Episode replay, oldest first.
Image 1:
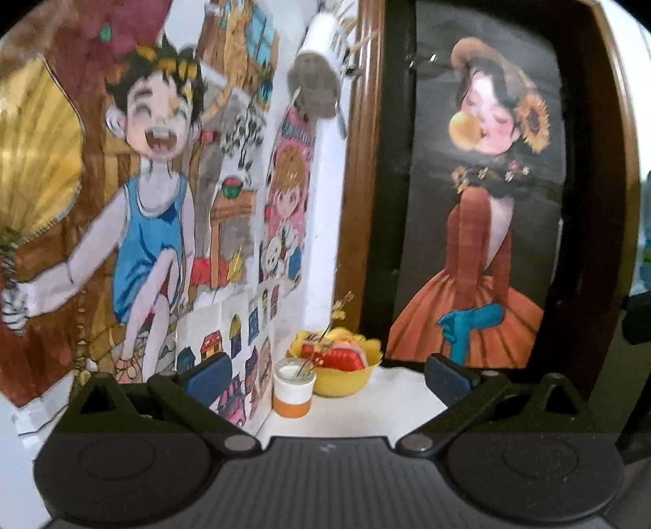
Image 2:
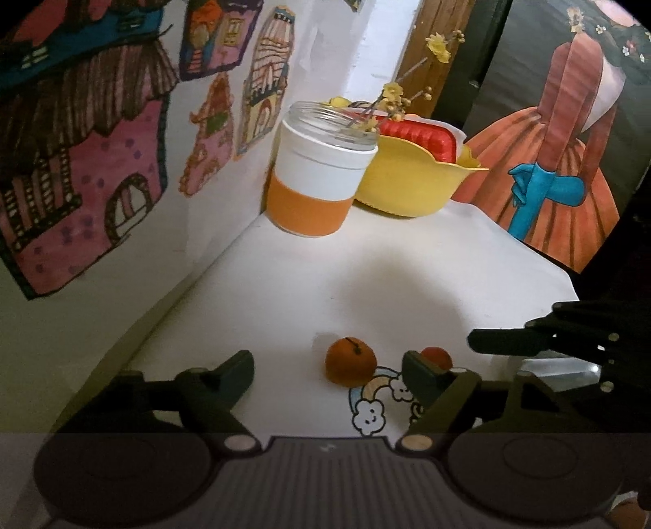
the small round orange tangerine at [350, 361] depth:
6.4 in
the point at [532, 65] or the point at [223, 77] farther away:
The point at [532, 65]
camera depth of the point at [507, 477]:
1.6 in
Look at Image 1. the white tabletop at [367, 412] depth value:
24.5 in
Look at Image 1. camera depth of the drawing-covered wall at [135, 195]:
7.3 in
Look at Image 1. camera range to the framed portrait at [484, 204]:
35.0 in
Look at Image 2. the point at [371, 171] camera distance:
11.7 in
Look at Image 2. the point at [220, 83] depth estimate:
4.3 in
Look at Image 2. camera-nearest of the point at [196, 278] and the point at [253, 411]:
The point at [253, 411]
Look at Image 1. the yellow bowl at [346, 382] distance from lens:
24.8 in
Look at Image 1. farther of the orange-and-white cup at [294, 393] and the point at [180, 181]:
The orange-and-white cup at [294, 393]
